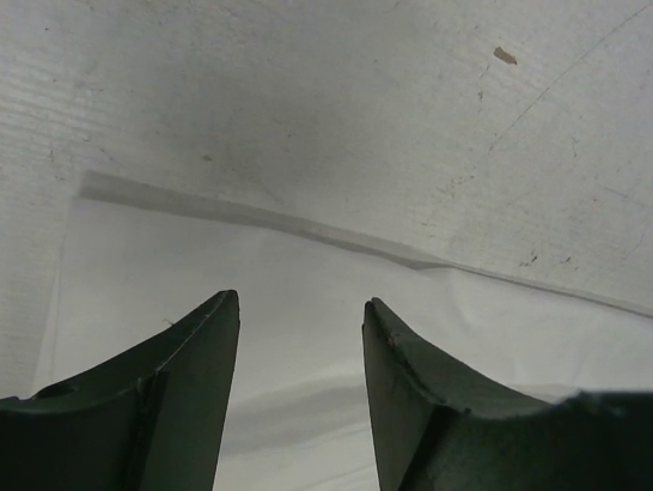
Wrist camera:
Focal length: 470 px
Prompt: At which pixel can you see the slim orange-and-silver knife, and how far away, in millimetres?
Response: I don't see any slim orange-and-silver knife in this image.

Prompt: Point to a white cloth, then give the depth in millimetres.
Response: [172, 259], 192 millimeters

